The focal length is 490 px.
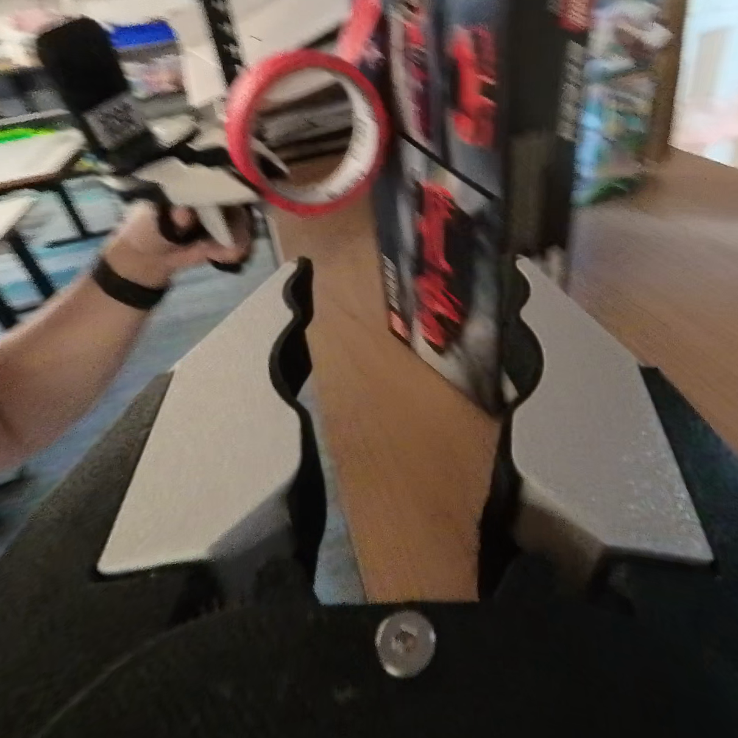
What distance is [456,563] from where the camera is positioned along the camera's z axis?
10.84 inches

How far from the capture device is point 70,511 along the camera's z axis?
0.075m

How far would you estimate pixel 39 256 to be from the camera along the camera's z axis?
3.835m

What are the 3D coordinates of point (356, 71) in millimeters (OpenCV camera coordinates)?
(-6, -173, 263)

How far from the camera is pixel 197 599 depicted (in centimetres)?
6.8

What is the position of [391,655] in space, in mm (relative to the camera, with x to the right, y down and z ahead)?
(3, 29, 56)

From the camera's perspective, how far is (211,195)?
0.293 m

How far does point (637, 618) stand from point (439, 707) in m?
0.025

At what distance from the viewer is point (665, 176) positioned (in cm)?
59.0

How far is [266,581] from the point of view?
2.53 inches

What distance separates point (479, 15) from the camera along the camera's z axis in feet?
0.639

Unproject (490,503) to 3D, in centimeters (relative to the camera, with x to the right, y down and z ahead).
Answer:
(7.4, 7.5, 29.6)

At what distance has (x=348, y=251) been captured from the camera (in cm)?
57.5
